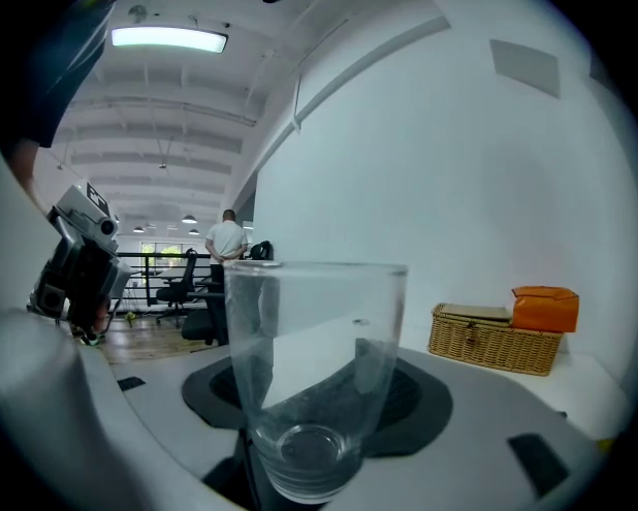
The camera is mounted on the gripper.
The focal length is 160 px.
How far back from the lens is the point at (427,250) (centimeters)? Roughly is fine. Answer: 42 cm
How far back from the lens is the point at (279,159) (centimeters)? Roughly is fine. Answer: 135 cm
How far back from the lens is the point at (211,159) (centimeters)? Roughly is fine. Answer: 343 cm
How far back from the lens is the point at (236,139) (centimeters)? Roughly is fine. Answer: 291 cm
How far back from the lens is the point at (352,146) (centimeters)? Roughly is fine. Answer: 66 cm
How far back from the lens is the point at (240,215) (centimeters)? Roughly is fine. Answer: 380 cm
